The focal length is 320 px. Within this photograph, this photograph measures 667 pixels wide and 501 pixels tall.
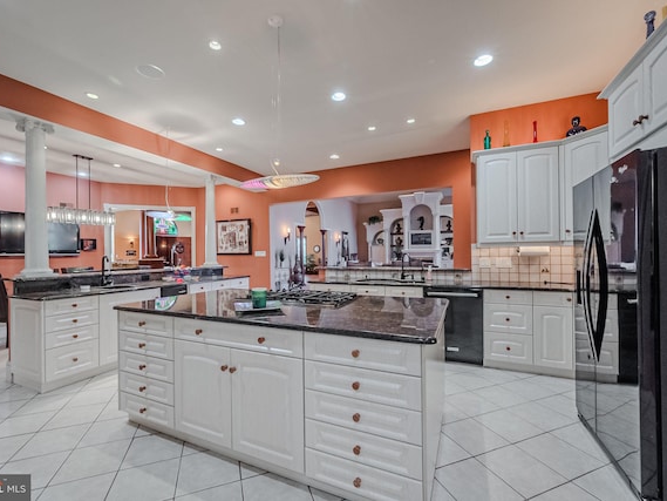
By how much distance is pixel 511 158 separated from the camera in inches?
138

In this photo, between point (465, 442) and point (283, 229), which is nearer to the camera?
point (465, 442)

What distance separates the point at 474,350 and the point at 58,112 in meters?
5.08

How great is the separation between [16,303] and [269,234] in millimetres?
4196

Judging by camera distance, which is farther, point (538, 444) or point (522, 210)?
point (522, 210)

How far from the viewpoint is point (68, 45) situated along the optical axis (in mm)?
2386

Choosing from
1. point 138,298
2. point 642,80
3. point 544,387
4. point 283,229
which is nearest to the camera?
point 642,80

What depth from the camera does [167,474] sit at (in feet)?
5.77

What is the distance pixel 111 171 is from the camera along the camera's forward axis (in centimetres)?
597

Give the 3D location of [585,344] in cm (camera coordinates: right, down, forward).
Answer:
(175, 65, 225)

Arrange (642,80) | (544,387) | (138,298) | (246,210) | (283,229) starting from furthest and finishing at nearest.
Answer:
1. (283,229)
2. (246,210)
3. (138,298)
4. (544,387)
5. (642,80)

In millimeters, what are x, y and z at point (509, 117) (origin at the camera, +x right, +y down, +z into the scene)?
(1998, -1511, 3665)

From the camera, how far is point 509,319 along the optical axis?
336 cm

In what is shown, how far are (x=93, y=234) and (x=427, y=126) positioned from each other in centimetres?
700

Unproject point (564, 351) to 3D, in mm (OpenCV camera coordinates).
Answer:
(2254, 986, 3161)

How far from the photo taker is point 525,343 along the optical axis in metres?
3.30

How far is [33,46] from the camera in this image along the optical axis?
2.38 metres

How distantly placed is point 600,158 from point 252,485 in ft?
12.4

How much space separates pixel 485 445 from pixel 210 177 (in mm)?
5264

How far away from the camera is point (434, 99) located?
3427 mm

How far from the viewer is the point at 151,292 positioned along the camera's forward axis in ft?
12.8

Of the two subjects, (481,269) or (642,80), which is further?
(481,269)

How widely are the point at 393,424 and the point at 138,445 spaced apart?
5.67 feet
